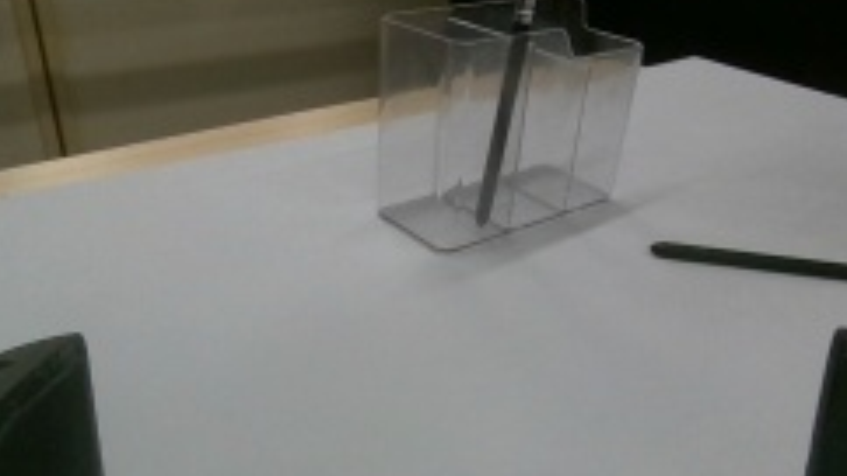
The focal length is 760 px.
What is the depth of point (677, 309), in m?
0.331
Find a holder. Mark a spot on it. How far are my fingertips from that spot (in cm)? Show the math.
Where the fingertips would meet: at (444, 362), depth ≈ 11.4 cm
Holder: at (446, 43), depth ≈ 31.8 cm
Forward = object depth − fingertip depth = 31.8 − 11.4 = 20.4 cm
Right of the fingertips ≈ 1.8 cm
Down from the fingertips ≈ -12.0 cm
Straight-line distance = √(forward² + right² + down²) = √(20.4² + 1.8² + (-12.0)²) = 23.7 cm
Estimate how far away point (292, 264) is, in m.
0.355
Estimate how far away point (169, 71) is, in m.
1.526
